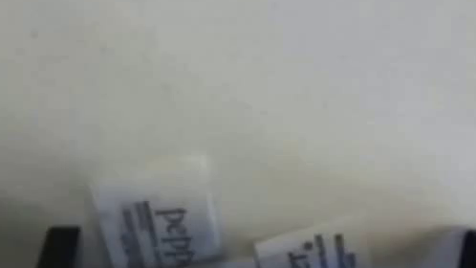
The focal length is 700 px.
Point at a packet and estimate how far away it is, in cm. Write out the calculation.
Pixel: (153, 203)
Endpoints: (100, 229), (213, 206)
Size in pixels = √((213 − 100)² + (229 − 206)²) = 115 px
True size ≈ 2.6 cm
Depth = focal length × true size / size in pixels = 700 × 2.6 / 115 = 15.8 cm
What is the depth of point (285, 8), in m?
0.13
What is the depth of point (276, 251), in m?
0.16
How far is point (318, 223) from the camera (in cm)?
15.7
